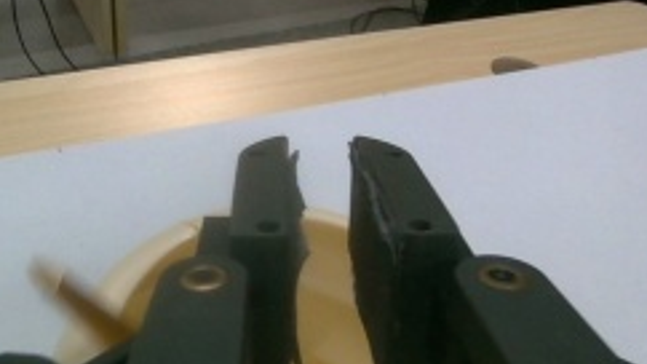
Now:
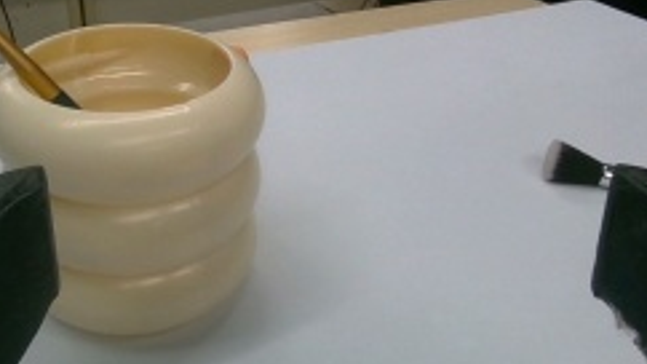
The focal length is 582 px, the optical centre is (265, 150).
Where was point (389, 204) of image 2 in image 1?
out of view
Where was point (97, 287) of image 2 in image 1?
out of view
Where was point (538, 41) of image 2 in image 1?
out of view
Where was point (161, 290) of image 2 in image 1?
out of view
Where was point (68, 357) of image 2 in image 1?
out of view
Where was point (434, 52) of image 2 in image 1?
[580, 109]
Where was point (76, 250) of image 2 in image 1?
out of view
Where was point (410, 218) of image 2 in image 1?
out of view
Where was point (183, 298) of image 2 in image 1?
out of view
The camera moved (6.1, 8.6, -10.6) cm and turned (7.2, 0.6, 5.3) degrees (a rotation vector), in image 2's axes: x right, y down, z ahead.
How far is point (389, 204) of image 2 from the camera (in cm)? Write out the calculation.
In image 1: out of view, so can't triangulate
Estimated depth ~ 31.6 cm
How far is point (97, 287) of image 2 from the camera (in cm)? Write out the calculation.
In image 1: out of view, so can't triangulate
Estimated depth ~ 21.4 cm
